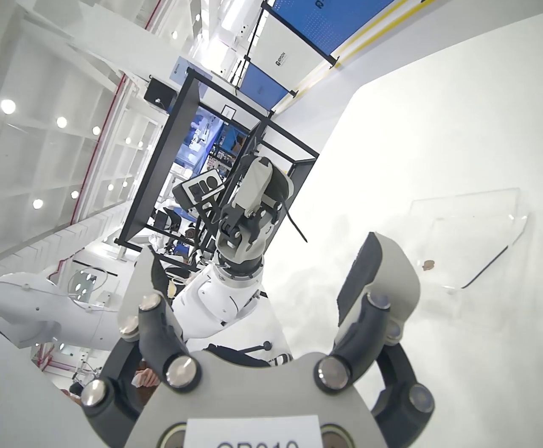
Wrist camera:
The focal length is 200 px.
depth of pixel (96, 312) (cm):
41
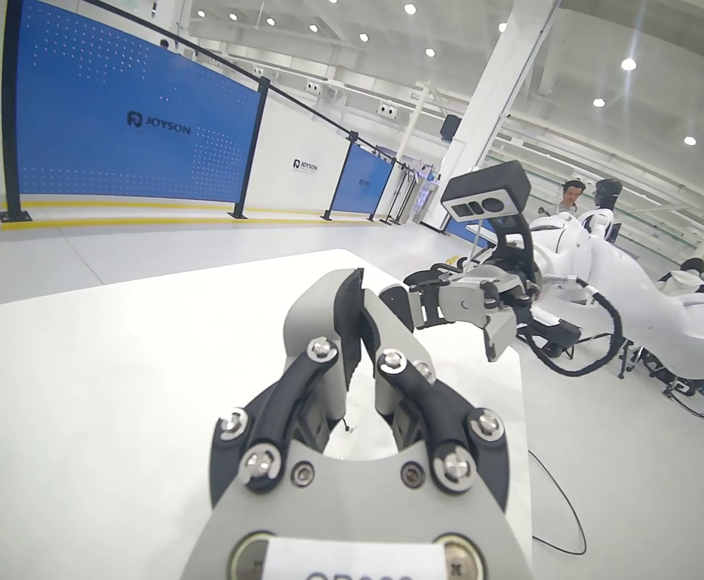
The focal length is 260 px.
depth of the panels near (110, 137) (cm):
150
